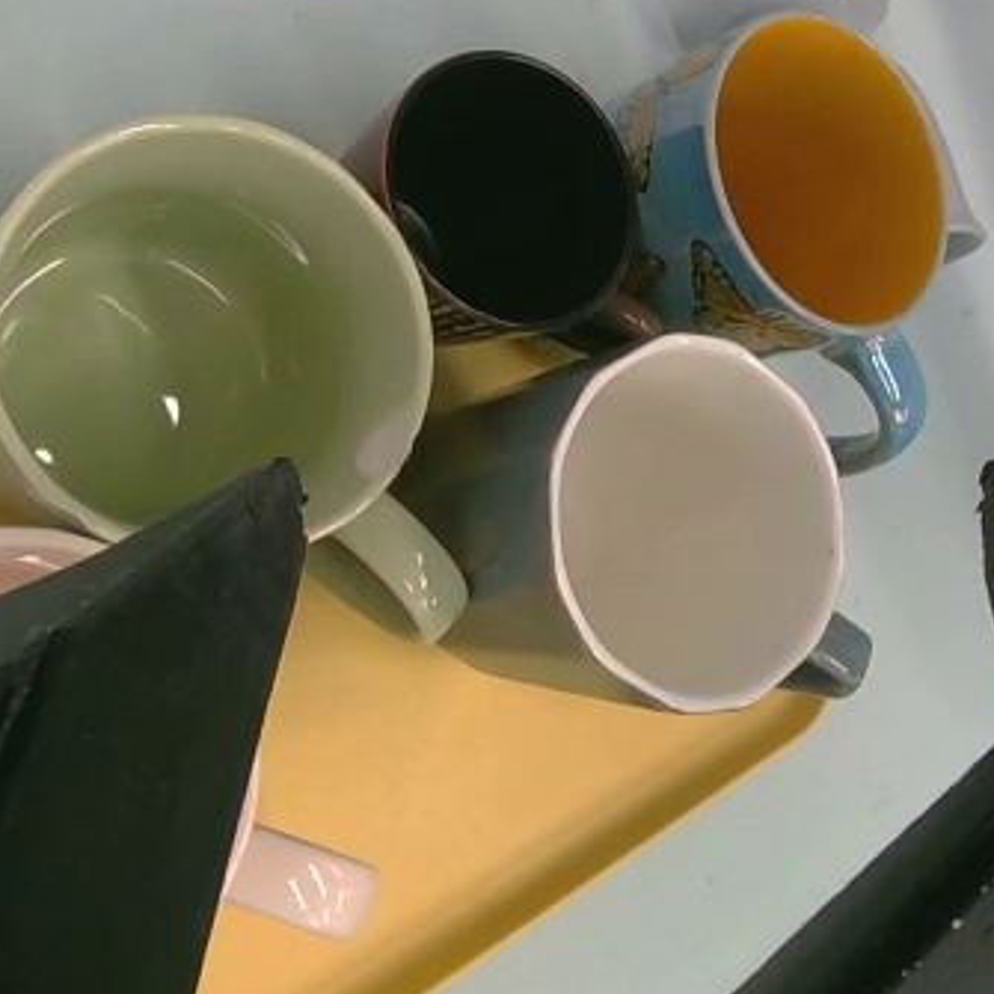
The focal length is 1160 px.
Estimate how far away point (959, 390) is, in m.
0.49
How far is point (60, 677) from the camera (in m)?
0.09
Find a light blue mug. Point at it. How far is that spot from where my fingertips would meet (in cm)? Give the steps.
Where the fingertips would meet: pixel (636, 482), depth ≈ 14.9 cm
Light blue mug: pixel (710, 283), depth ≈ 28.2 cm
Forward = object depth − fingertip depth = 28.2 − 14.9 = 13.3 cm
Right of the fingertips ≈ 1.6 cm
Down from the fingertips ≈ -3.2 cm
Distance = √(forward² + right² + down²) = √(13.3² + 1.6² + (-3.2)²) = 13.8 cm
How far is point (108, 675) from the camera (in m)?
0.10
